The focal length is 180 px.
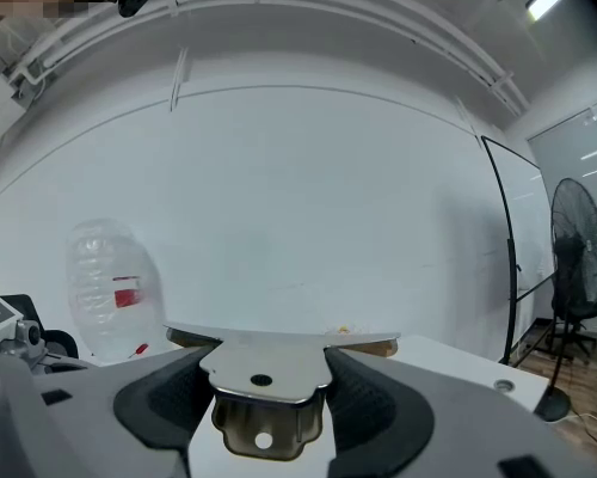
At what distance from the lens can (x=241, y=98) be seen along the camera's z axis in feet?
2.833

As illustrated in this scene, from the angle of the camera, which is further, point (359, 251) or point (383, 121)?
point (383, 121)

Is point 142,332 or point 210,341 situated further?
point 142,332

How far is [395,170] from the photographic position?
958mm

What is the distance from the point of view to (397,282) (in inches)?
32.48

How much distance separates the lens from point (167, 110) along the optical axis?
0.768 metres

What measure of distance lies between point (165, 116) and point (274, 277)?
3.499 feet

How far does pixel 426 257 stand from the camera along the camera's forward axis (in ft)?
2.934

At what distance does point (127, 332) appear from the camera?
1.297 ft

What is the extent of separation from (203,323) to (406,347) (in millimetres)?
864

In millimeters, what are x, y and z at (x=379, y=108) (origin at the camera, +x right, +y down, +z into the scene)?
(549, -864, 1054)

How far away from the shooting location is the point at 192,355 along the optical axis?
6.4cm

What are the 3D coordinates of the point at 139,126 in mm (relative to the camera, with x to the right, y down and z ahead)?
(-869, -686, 719)

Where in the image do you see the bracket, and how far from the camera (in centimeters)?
(263, 400), 4.9 centimeters

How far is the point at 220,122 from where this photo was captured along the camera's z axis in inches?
31.78

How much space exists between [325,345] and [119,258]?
0.708 metres

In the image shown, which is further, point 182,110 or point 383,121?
point 383,121

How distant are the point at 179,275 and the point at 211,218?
0.914 feet
